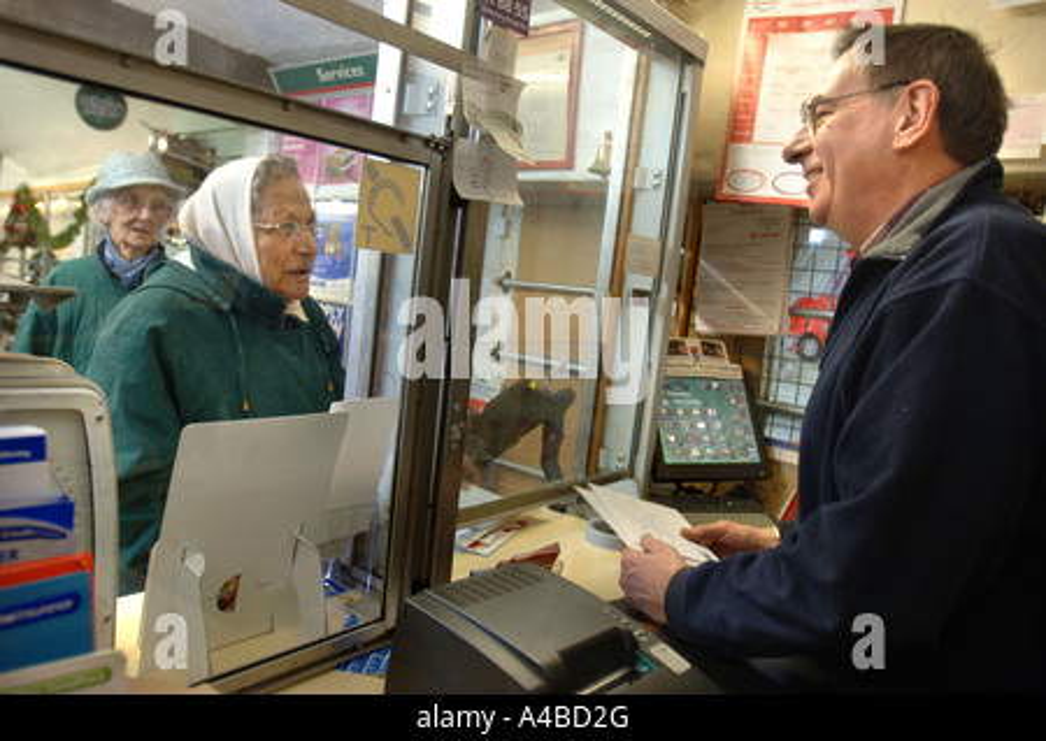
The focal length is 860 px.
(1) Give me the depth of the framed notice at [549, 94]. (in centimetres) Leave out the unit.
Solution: 202.7
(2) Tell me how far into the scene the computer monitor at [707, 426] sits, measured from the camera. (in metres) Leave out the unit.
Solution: 2.280
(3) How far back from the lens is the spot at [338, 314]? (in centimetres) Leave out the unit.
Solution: 141.9
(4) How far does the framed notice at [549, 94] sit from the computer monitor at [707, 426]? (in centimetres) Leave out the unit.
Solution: 93.9
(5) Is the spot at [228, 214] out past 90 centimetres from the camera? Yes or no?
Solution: Yes.
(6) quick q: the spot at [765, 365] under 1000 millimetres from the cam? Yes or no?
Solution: No.
